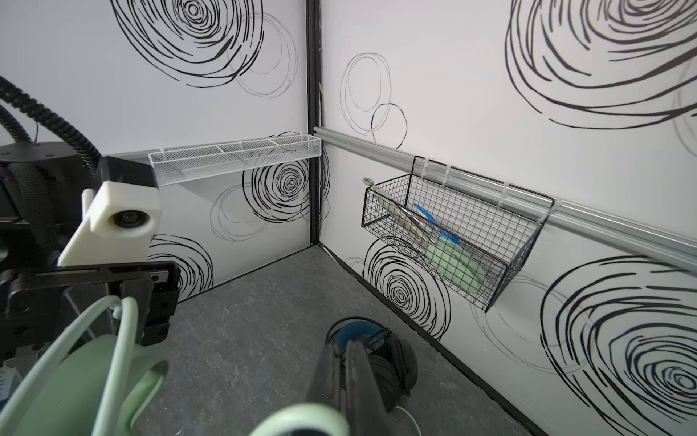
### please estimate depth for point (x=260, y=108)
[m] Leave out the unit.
0.722

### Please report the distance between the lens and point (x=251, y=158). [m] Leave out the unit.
0.690

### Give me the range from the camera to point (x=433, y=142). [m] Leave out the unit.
0.545

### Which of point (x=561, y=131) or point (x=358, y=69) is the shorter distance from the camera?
point (x=561, y=131)

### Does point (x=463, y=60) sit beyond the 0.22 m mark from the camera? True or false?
true

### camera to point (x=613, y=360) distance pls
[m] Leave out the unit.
0.400

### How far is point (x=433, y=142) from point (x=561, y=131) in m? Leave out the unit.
0.218

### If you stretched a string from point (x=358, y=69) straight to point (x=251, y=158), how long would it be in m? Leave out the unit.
0.373

